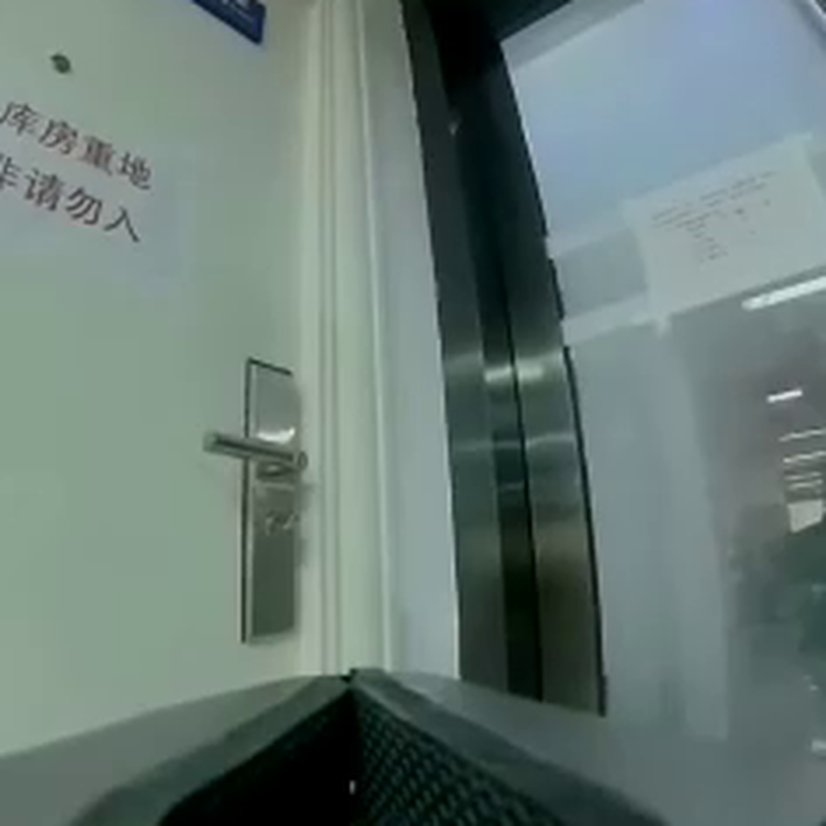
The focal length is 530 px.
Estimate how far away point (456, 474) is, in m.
0.851
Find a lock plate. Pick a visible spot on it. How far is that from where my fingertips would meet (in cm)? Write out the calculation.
Where the fingertips would meet: pixel (375, 660), depth ≈ 11.0 cm
Lock plate: pixel (264, 502), depth ≈ 60.8 cm
Ahead = object depth - fingertip depth = 60.8 - 11.0 = 49.8 cm
Right of the fingertips ≈ -9.5 cm
Down from the fingertips ≈ 4.5 cm
Straight-line distance = √(ahead² + right² + down²) = √(49.8² + (-9.5)² + 4.5²) = 50.9 cm
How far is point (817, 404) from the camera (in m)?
0.589
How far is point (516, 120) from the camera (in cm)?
103.3
